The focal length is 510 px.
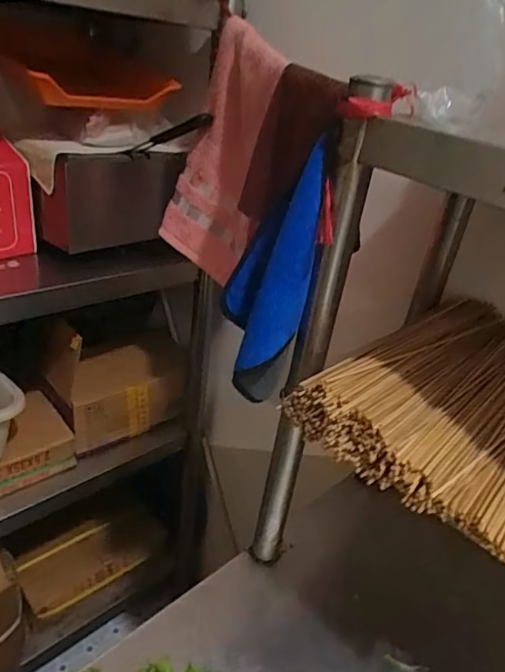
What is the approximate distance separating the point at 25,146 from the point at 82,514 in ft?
2.755

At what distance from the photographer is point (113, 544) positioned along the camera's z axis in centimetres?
117.3

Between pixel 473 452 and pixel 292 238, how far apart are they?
0.838ft

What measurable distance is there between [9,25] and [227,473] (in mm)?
923

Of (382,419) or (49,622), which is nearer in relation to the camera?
(382,419)

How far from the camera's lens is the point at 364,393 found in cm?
48.1

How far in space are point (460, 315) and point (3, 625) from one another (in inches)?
37.24

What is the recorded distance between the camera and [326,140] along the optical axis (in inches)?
16.60

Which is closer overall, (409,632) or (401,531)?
(409,632)

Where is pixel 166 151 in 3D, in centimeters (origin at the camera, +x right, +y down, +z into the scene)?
(-11.6, -25.0, 69.2)

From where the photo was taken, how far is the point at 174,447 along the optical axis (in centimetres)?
109.6

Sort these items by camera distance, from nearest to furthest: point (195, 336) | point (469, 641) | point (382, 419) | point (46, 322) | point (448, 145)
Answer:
point (448, 145)
point (382, 419)
point (469, 641)
point (46, 322)
point (195, 336)

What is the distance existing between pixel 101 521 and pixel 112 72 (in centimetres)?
96.6

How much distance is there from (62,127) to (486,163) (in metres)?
0.504

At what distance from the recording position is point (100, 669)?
0.555 metres

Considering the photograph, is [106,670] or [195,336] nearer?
[106,670]

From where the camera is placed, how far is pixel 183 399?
1.080 m

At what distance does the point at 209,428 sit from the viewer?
3.611 ft

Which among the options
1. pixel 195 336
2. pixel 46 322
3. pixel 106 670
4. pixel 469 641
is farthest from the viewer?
pixel 195 336

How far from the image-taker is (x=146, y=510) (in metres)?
1.197

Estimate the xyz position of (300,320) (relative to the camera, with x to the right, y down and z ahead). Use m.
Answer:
(0.050, -0.016, 0.533)

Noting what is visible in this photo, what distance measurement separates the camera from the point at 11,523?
2.901 ft

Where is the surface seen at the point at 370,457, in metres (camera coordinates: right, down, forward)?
(0.106, 0.110, 0.461)
